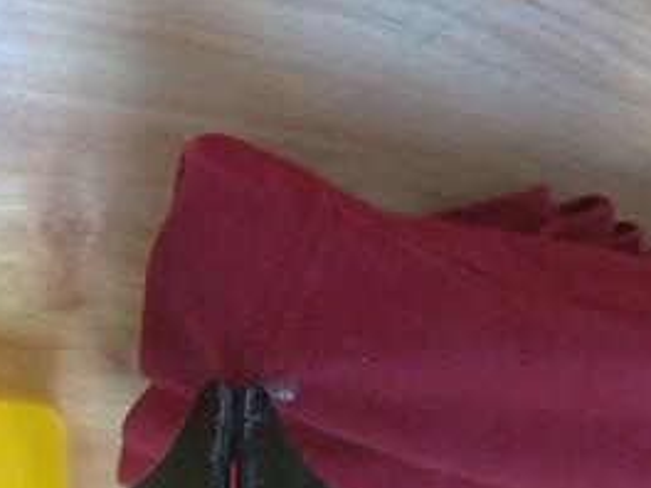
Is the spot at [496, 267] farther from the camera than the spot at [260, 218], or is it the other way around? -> the spot at [496, 267]
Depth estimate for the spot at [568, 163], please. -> 0.220m
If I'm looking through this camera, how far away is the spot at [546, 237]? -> 0.206m
